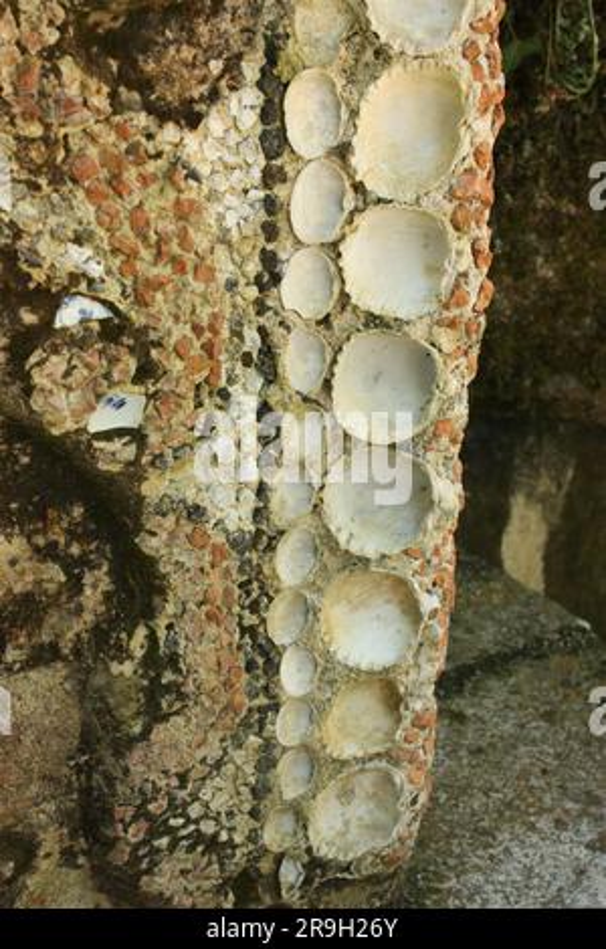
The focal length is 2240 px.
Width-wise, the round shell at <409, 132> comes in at 6.2 centimeters.
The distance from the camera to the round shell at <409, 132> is 99.9 centimeters.
